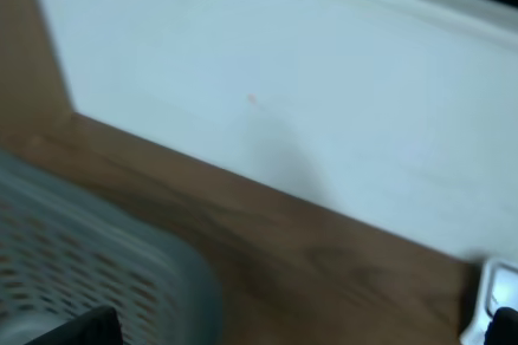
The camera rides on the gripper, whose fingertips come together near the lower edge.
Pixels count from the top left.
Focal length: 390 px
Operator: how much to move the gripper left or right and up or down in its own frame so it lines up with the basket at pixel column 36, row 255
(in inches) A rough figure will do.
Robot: 10 in left / 5 in down
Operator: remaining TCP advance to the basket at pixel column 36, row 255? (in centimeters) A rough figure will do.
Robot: 22 cm
